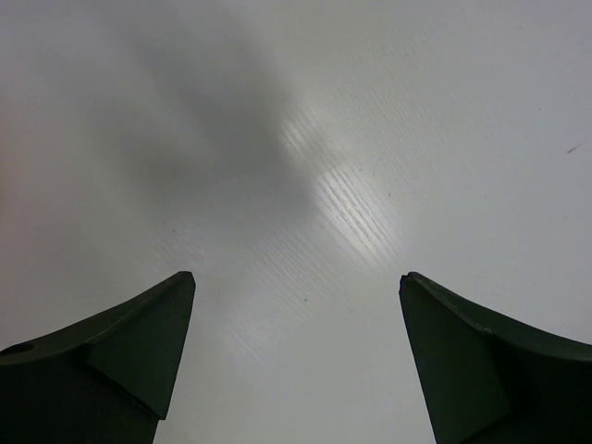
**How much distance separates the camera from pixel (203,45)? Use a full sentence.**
Pixel (203,45) sits 0.242 m from the camera.

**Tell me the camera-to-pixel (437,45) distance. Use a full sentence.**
Looking through the camera, pixel (437,45) is about 0.257 m away.

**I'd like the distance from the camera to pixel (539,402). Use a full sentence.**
In this image, the depth of pixel (539,402) is roughly 0.064 m.

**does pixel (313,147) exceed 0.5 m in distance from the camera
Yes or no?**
No.

